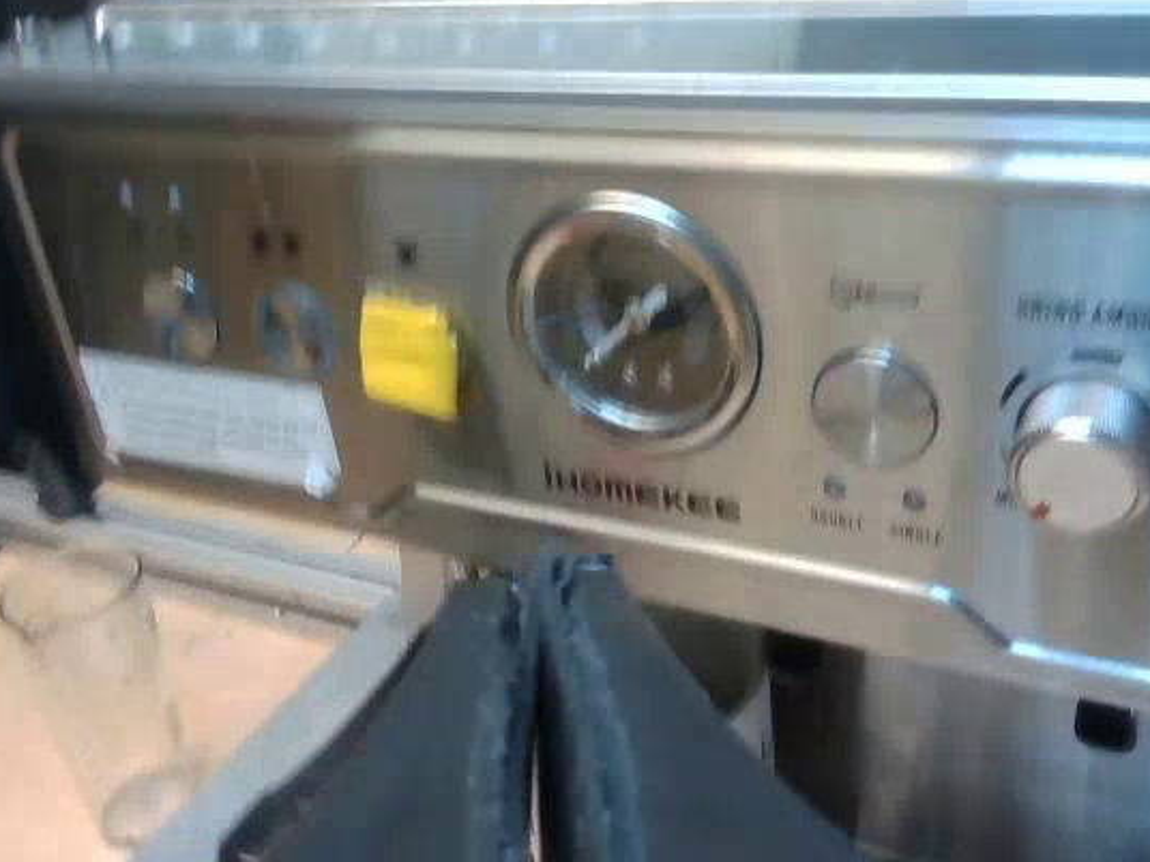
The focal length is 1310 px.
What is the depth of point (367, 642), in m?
0.54
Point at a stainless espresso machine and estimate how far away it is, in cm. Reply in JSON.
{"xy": [702, 217], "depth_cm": 21.6}
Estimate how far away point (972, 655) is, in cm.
22.7
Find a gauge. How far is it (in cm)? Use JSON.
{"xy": [636, 316], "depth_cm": 23.2}
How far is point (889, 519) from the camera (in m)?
0.22
